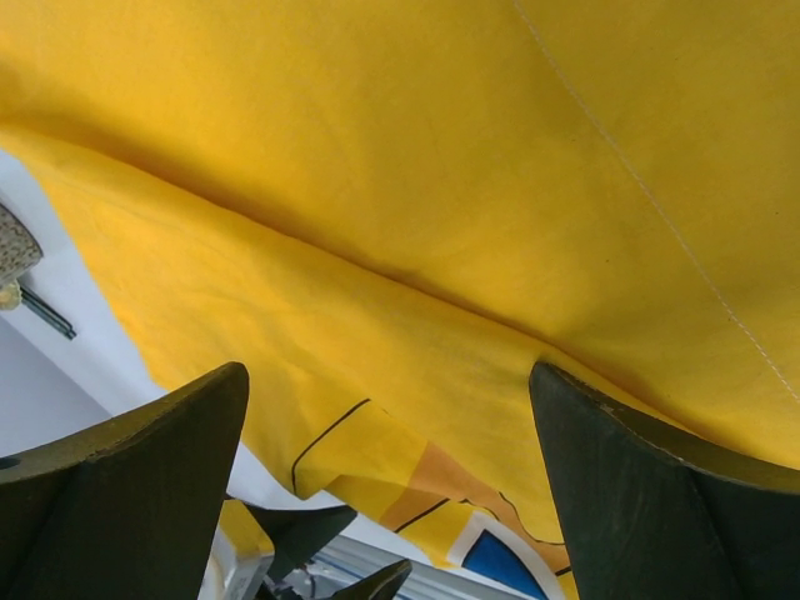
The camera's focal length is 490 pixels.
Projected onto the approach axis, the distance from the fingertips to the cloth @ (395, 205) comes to 1.4 in.
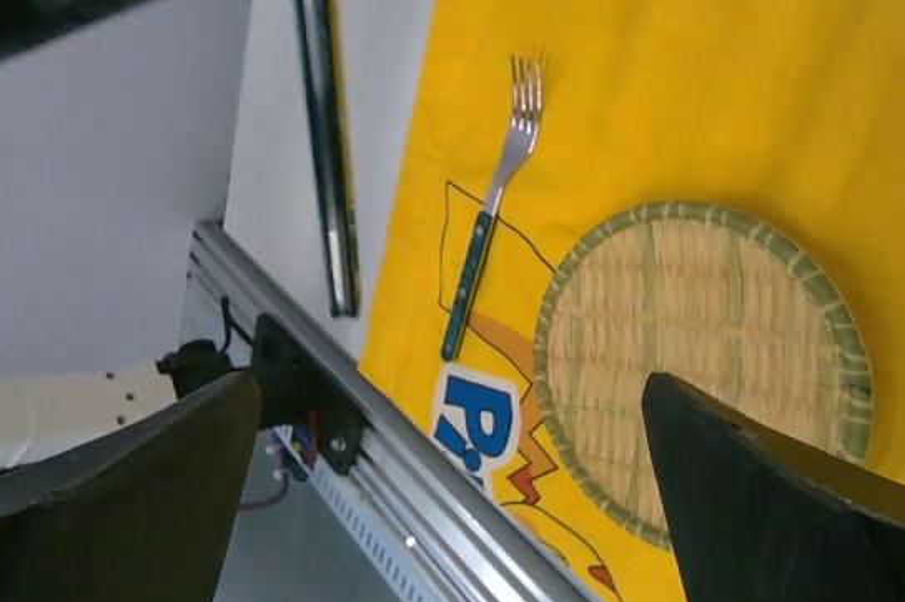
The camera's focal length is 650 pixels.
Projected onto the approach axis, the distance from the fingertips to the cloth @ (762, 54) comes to 7.7 in.
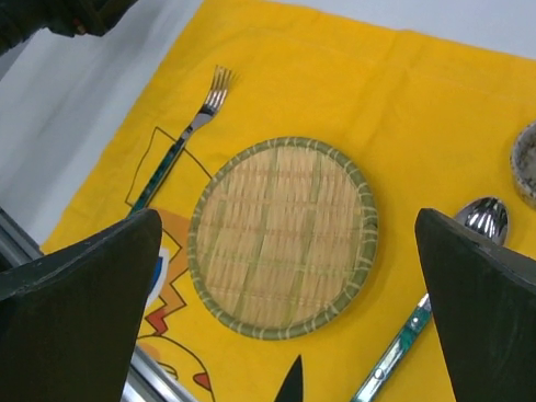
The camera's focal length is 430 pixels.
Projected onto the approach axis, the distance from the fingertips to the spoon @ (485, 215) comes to 3.5 in.
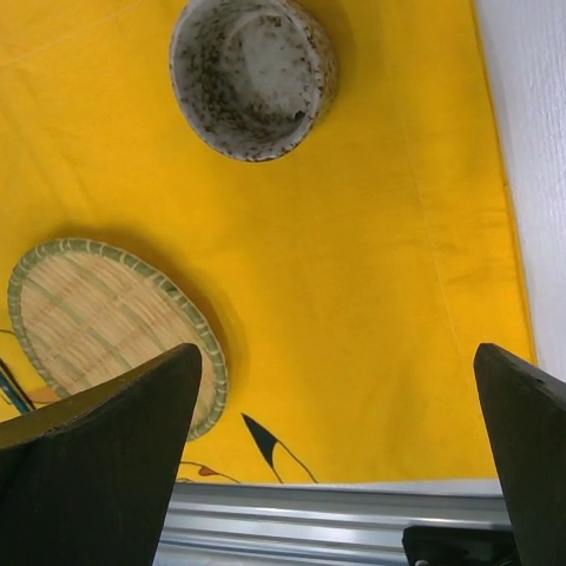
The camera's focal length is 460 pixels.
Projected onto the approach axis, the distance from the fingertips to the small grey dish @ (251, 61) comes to 6.0 in.
